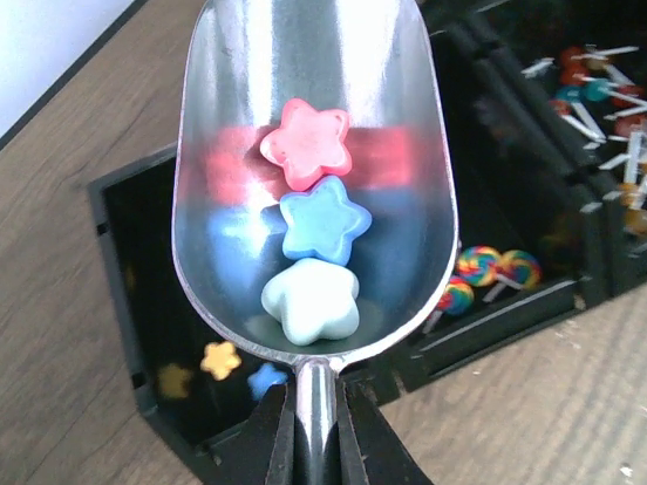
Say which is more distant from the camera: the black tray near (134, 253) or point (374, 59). The black tray near (134, 253)
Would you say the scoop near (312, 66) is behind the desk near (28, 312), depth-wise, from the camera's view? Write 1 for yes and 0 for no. 0
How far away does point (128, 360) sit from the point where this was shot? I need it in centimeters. Around 22.7 cm
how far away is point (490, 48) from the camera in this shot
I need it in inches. Around 10.2 in
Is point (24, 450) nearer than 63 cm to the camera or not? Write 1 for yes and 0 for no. 1
